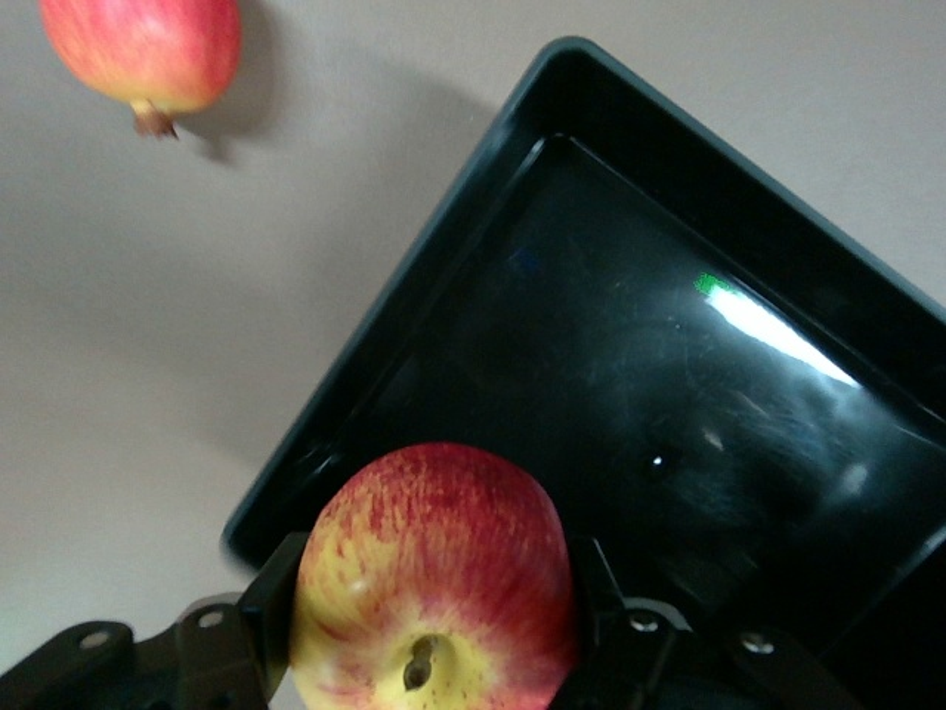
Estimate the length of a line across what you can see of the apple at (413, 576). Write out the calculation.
True size: about 6.3 cm
Edge pixels: (297, 576), (571, 576)
Size in the image = 571 - 297 = 274 px
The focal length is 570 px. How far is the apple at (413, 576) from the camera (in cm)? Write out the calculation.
Distance = focal length * true size / size in the image = 570 * 6.3 / 274 = 13.1 cm
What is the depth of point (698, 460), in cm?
33.2
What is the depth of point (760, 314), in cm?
31.5
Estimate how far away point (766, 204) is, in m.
0.223
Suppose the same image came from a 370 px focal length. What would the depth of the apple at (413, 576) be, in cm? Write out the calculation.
Distance = focal length * true size / size in the image = 370 * 6.3 / 274 = 8.5 cm
